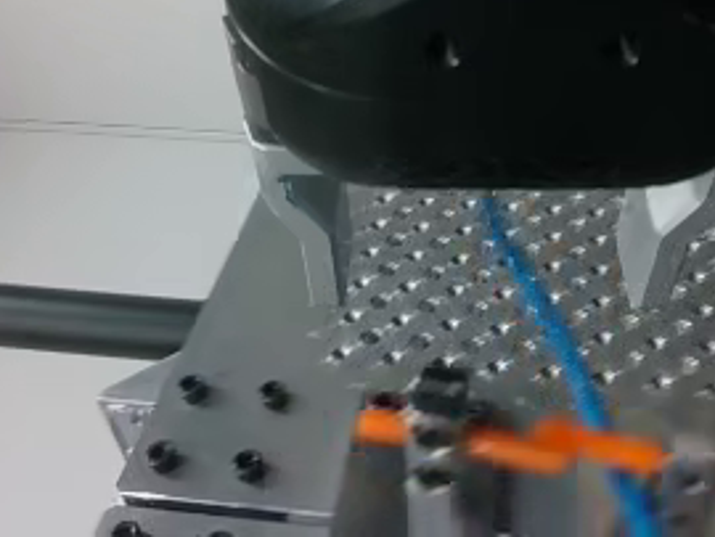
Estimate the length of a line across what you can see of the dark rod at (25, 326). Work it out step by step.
True size ≈ 2.7 cm
Edges: (23, 348), (29, 290)
Apparent size = √((29 - 23)² + (348 - 290)²) = 58 px
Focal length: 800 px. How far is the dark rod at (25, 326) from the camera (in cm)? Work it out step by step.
Distance = focal length × true size / apparent size = 800 × 2.7 / 58 = 37.2 cm
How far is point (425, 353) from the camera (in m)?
0.310
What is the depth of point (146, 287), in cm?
134.0
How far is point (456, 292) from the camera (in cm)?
34.1
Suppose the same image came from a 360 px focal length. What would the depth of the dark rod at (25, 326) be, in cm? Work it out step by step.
Distance = focal length × true size / apparent size = 360 × 2.7 / 58 = 16.8 cm
